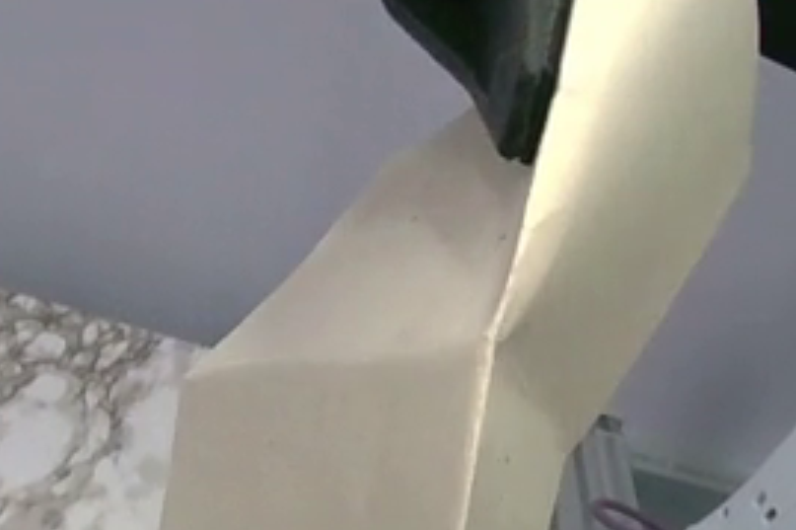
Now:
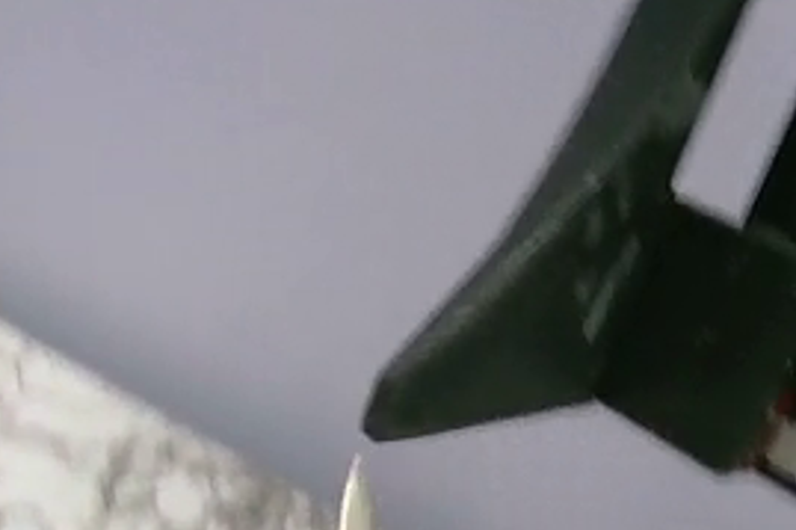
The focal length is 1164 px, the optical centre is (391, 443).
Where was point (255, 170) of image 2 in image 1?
out of view
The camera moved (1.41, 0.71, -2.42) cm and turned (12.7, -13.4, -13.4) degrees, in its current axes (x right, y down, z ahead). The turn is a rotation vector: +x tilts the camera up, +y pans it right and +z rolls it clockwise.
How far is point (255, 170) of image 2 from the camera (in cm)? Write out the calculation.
Match in image 1: out of view, so can't triangulate
Estimated depth ≈ 81.3 cm
